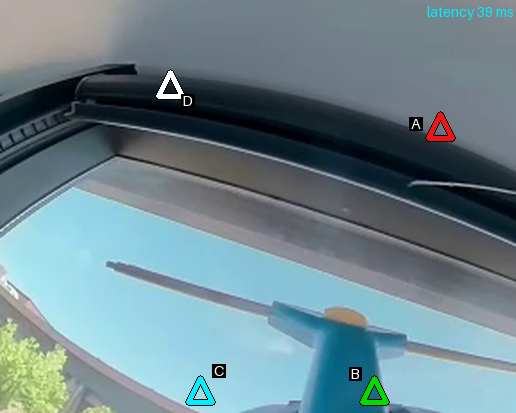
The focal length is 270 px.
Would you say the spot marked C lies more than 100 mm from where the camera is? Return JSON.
{"result": true}

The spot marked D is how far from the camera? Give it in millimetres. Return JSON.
{"result_mm": 295}

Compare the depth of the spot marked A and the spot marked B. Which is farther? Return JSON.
{"result": "spot marked A"}

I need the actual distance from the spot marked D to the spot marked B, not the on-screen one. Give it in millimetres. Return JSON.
{"result_mm": 324}

